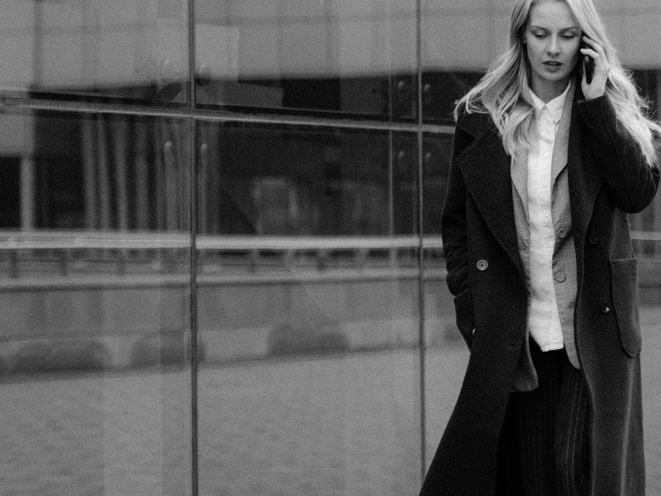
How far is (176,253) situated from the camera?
6.46 m

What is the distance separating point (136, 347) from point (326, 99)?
4.08 ft

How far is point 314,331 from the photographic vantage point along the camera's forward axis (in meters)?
7.08

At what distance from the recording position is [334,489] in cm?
715

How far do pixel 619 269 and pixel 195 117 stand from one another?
1.43m

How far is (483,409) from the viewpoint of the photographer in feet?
18.9

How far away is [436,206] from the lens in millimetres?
7729

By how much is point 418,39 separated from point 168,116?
1.47m

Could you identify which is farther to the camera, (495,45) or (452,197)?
(495,45)

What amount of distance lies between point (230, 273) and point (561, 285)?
126 cm

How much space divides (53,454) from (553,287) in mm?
1409

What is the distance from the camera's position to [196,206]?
6.54 m

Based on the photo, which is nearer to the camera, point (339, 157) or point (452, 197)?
point (452, 197)

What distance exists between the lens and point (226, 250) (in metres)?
6.68

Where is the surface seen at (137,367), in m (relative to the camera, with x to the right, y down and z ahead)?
(-0.55, 0.34, 6.29)

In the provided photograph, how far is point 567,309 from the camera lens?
19.1ft

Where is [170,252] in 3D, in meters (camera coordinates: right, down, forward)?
(-0.46, 0.01, 6.43)

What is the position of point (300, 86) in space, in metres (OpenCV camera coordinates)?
(-0.09, -0.51, 6.98)

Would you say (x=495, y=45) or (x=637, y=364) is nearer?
(x=637, y=364)

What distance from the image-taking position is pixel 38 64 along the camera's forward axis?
591cm

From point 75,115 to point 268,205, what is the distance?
973 mm
